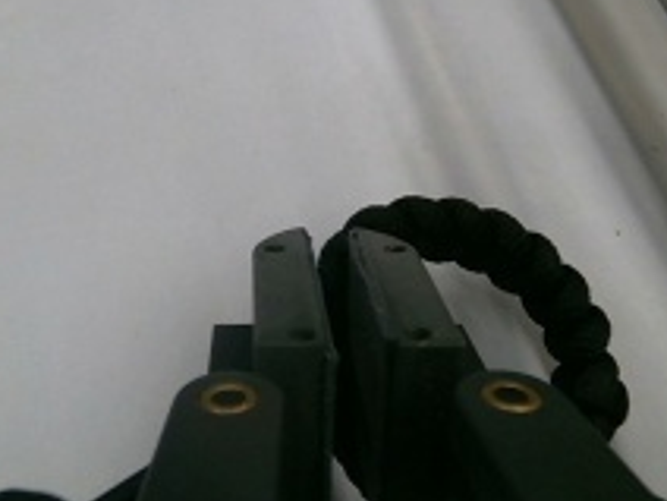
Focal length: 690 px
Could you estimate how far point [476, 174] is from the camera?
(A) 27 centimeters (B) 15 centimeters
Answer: B
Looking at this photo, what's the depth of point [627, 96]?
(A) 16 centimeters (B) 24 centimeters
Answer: A
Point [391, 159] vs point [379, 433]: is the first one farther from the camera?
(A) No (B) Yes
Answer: B
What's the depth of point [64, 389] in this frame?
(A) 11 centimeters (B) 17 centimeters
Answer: A
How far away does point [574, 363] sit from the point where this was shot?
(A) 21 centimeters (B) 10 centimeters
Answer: B
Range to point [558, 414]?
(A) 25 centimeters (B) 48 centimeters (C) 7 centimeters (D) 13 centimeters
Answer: C
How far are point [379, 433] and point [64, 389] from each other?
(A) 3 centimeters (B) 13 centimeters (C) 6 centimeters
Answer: C
